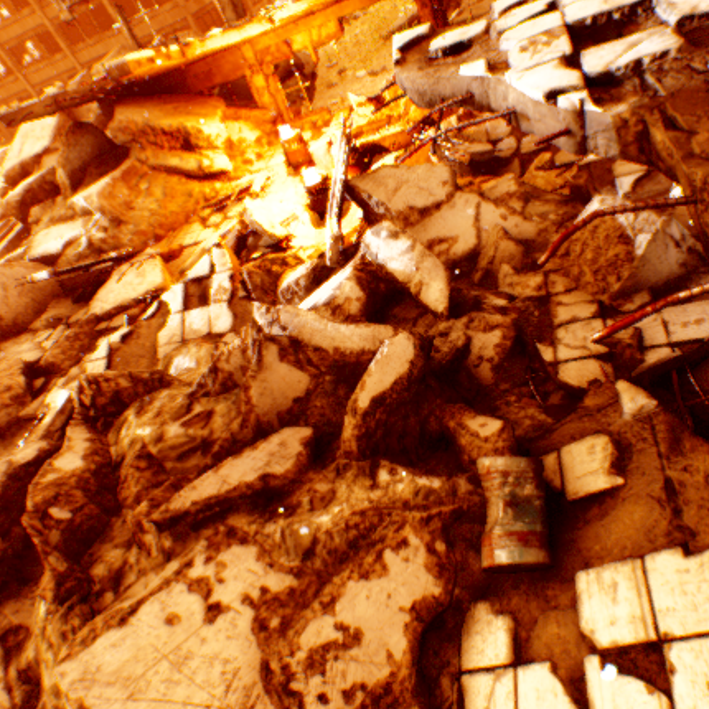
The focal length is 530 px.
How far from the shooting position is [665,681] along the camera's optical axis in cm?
304

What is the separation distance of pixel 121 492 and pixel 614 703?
4879mm

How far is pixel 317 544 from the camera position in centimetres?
485

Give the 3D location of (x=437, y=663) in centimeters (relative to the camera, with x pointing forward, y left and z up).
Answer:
(429, -69, -251)

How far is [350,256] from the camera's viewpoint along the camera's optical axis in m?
8.35

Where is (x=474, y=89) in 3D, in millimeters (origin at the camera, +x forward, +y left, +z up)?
(3882, -916, 2008)

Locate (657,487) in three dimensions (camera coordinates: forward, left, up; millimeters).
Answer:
(3736, -2257, -984)

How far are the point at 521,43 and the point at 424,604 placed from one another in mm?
4382

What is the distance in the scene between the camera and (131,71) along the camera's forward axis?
1111cm

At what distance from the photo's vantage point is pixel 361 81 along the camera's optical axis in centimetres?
1715

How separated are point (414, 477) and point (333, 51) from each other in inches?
839

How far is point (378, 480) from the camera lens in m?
5.07

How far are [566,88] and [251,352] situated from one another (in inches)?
167

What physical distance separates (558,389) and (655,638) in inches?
108

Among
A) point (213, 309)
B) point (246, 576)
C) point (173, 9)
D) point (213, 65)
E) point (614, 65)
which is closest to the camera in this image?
point (614, 65)

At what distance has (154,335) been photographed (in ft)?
32.4

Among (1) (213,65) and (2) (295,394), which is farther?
(1) (213,65)

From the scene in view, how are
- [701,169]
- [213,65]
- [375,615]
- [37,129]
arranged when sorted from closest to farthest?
[701,169] → [375,615] → [213,65] → [37,129]

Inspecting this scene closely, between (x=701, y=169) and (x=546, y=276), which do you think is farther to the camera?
(x=546, y=276)

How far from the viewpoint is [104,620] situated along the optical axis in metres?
4.54

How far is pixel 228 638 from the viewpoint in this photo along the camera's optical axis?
4407 mm

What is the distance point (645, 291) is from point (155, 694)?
590 centimetres
